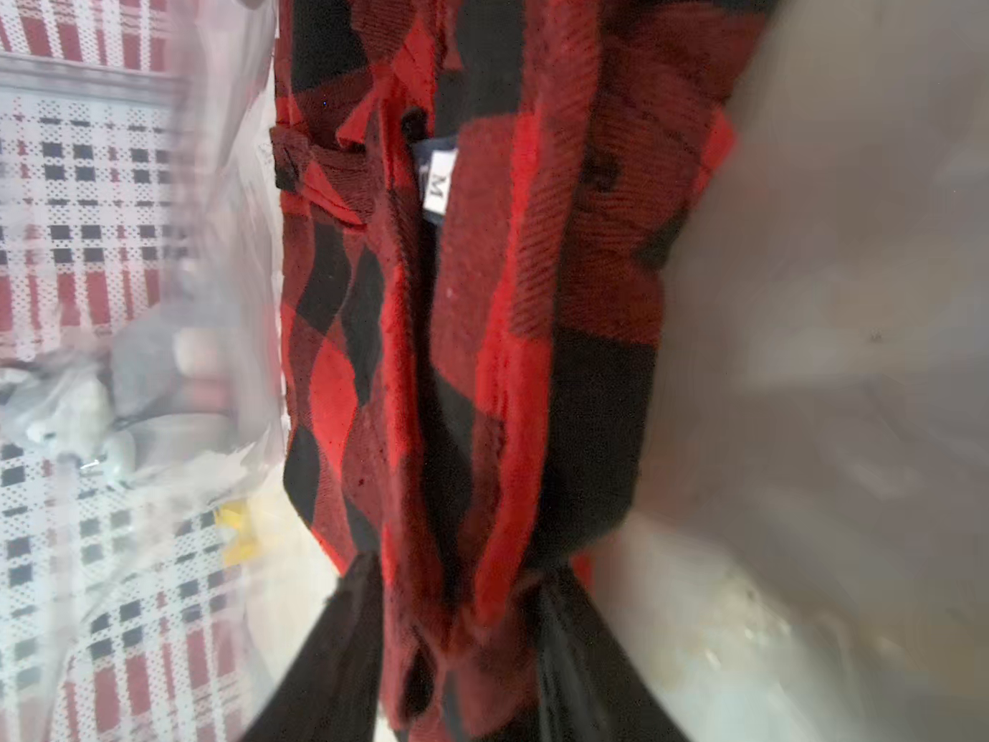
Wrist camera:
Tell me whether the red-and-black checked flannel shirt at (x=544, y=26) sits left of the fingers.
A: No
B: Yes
A
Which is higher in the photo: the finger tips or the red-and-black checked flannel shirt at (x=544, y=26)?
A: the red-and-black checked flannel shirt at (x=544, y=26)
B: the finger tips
A
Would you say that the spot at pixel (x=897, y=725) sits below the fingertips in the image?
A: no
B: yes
B
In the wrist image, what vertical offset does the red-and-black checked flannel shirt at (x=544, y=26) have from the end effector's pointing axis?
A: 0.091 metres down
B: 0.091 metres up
B
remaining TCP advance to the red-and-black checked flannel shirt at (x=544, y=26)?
0.014 metres
